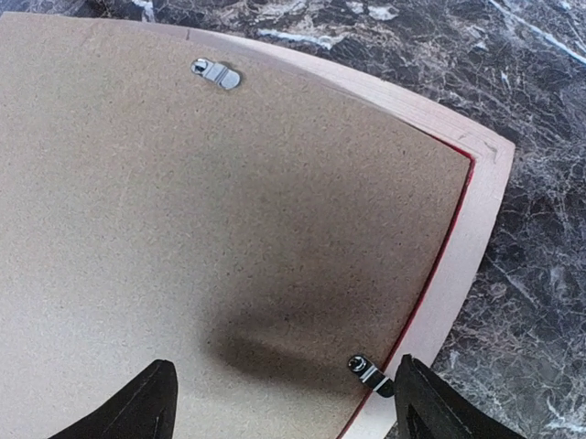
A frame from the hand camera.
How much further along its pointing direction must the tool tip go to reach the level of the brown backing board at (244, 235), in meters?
Around 0.040 m to go.

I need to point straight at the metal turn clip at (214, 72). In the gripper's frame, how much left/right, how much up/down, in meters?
Shift 0.030 m left and 0.091 m up.

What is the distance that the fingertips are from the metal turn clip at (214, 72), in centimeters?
12.0 cm, roughly.

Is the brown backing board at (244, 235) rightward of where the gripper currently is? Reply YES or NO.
NO.

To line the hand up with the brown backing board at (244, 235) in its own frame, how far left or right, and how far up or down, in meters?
It's 0.015 m left and 0.032 m up.

